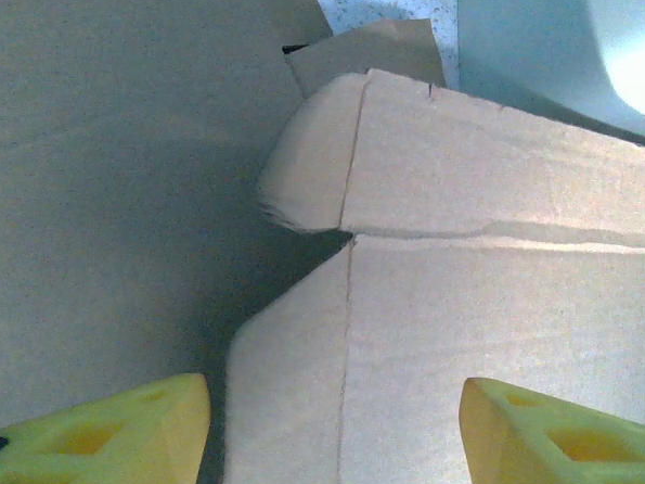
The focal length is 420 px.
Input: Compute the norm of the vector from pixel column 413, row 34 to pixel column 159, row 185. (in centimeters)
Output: It comes to 15.0 centimeters.
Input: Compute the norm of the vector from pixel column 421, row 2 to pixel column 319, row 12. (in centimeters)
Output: It comes to 7.6 centimeters.
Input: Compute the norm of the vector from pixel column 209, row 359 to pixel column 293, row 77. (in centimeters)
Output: It comes to 12.3 centimeters.
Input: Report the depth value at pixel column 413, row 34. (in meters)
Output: Around 0.217 meters.
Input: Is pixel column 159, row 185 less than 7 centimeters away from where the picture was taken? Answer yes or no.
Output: No.
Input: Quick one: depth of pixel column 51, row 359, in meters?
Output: Looks like 0.139 meters.
